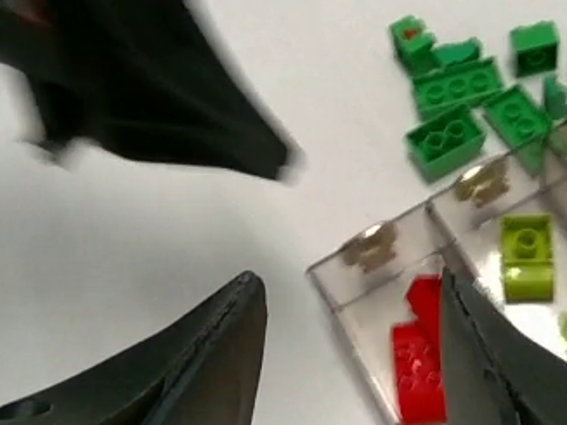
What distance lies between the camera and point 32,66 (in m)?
0.265

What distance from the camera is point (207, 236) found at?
1.632 ft

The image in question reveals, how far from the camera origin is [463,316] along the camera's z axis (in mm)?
113

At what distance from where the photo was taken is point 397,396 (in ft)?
1.264

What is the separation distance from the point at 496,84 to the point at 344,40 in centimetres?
13.3

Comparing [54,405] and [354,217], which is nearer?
[54,405]

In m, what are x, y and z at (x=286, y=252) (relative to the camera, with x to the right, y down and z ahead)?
(0.004, 0.027, 0.471)

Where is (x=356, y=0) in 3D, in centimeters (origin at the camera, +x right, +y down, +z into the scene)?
(6.1, -17.5, 55.7)

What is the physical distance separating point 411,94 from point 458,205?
0.413 ft

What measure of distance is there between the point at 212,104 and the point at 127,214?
263 millimetres

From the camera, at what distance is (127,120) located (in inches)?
11.58

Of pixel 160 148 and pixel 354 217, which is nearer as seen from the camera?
pixel 160 148

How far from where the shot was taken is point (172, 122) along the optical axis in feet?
0.962

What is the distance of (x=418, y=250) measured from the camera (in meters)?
0.423

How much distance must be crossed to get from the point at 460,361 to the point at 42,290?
461mm

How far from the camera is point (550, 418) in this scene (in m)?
0.070

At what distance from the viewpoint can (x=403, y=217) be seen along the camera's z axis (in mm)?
390

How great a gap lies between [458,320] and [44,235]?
0.478 metres

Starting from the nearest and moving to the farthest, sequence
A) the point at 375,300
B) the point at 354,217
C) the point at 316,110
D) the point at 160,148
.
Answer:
the point at 160,148 → the point at 375,300 → the point at 354,217 → the point at 316,110

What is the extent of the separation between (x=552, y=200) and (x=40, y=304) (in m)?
0.366

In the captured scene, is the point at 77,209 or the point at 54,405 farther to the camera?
the point at 77,209

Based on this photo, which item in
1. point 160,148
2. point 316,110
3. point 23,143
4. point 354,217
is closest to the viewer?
point 160,148

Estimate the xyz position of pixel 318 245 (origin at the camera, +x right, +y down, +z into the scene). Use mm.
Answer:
(25, 22, 465)
